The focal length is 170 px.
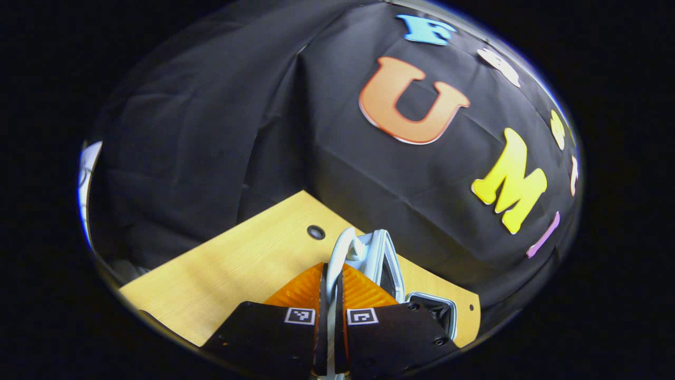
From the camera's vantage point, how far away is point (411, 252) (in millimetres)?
490

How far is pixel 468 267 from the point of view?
427mm

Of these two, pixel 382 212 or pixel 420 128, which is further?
pixel 382 212

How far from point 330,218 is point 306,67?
546 millimetres

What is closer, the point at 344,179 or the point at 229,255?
the point at 229,255

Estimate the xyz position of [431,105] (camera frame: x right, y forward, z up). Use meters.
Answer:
(0.252, 0.335, 0.260)

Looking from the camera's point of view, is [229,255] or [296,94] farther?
[296,94]

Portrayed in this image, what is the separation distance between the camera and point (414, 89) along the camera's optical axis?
0.335 metres

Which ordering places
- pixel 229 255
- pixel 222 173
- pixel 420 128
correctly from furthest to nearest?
pixel 222 173
pixel 420 128
pixel 229 255

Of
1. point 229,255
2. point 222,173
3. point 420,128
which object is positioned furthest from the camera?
point 222,173

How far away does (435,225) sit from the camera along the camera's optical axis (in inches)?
17.09

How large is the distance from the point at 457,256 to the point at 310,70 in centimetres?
84.9

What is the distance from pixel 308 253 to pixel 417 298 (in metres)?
0.286

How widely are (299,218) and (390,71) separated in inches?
20.97

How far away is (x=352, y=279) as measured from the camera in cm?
10.5

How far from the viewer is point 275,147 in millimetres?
502

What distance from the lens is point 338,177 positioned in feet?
1.586

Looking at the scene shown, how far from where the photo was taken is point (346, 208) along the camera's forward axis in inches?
20.23

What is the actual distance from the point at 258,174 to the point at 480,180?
72.4cm

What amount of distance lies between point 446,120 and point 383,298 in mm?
468

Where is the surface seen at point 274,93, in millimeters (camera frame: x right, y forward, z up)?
(-188, 399, 338)

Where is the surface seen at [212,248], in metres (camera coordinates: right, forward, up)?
(-0.221, 0.222, -0.115)

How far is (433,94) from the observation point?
32.1 cm
